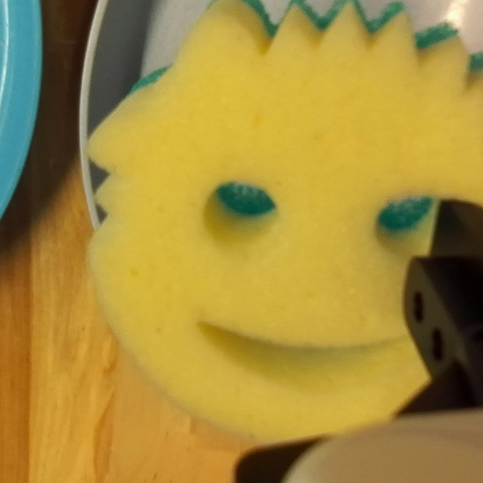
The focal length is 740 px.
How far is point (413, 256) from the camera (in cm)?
15.2
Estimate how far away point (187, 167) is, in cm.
14.4
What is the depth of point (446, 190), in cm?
14.3
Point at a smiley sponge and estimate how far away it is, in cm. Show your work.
Location: (287, 147)
Endpoints: (169, 395), (410, 26)
Apparent size = sqrt((410 - 169)^2 + (395 - 26)^2) = 441 px
True size: about 9.0 cm
Distance from the camera = focal length * true size / apparent size = 740 * 9.0 / 441 = 15.1 cm
